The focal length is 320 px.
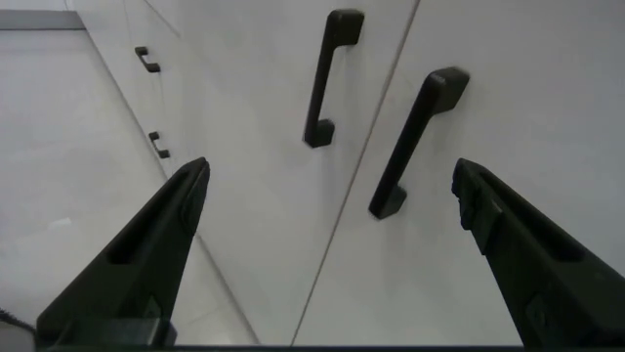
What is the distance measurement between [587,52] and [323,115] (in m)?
0.157

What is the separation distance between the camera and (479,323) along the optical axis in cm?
17.2

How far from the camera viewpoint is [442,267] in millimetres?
183

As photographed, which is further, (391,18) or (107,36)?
(107,36)

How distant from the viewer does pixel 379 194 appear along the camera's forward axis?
175mm

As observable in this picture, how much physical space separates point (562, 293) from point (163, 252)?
0.307 ft

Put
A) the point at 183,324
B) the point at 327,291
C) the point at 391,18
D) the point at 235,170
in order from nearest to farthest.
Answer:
1. the point at 391,18
2. the point at 327,291
3. the point at 235,170
4. the point at 183,324

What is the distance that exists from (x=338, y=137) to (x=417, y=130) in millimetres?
90

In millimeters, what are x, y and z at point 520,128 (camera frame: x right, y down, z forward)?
(89, -20, 130)

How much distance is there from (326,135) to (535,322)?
0.580 ft

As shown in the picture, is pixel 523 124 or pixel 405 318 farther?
pixel 405 318

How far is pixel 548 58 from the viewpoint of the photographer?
11.6 centimetres

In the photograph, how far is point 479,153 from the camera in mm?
148

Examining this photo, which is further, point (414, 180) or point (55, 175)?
point (55, 175)

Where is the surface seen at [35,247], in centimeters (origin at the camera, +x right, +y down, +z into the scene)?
(-66.4, 17.4, 76.8)

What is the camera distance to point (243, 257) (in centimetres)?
49.8

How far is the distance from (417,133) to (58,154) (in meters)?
1.201

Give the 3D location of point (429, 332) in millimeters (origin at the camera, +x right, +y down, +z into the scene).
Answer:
(80, 103, 206)

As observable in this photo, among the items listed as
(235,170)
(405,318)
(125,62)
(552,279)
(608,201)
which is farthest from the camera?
(125,62)

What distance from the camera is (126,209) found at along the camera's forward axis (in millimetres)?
886

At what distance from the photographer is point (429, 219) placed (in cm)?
18.1

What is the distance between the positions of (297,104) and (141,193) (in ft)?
2.738

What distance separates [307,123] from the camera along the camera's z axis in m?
0.227
